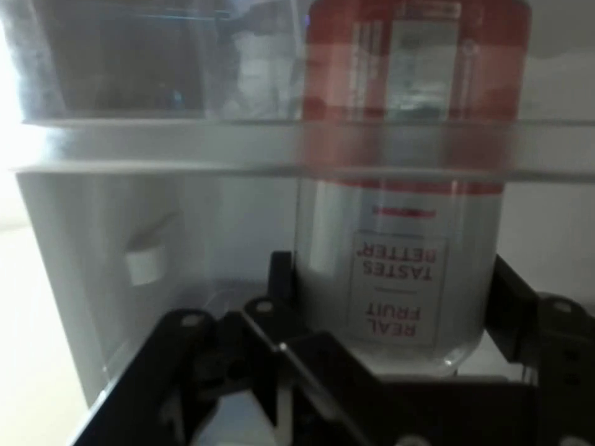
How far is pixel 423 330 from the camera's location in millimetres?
124

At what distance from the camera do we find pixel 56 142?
4.40 inches

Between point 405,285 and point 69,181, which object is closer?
point 405,285

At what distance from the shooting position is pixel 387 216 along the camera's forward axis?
4.69 inches

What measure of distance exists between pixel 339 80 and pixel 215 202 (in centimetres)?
12.2

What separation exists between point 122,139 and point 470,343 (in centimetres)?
11.0

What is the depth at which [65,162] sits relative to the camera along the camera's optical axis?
0.375ft

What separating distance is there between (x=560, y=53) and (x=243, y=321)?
0.588ft

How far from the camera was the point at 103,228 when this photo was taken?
0.185 metres

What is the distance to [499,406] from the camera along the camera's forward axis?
8.8cm

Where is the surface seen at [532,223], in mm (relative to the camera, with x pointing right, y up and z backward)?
(117, 0, -227)

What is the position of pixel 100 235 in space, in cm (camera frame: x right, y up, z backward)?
(-8.0, -0.5, -18.5)

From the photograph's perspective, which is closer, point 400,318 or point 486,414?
point 486,414

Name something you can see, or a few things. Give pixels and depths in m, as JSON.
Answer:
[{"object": "lettering", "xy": [397, 262], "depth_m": 0.121}, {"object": "drink can", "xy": [405, 214], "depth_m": 0.118}]

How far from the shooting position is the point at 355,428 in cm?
7.3

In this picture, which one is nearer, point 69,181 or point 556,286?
point 69,181

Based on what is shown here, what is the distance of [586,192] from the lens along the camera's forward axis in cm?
21.9

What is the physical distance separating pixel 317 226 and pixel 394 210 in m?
0.024
